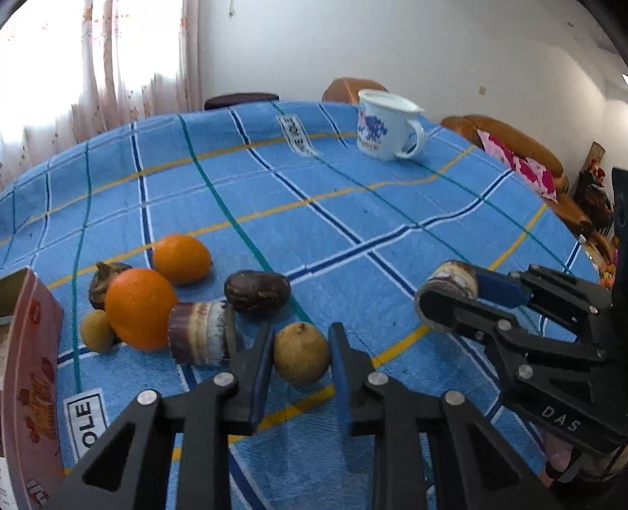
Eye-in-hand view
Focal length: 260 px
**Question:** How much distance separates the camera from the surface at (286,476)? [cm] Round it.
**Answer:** 8 cm

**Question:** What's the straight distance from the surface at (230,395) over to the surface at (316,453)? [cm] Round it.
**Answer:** 6 cm

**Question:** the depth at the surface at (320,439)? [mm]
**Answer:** 100 mm

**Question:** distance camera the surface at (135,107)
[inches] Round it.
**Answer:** 43 in

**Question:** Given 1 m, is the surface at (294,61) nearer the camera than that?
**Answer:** no

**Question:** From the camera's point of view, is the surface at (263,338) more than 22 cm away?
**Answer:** no

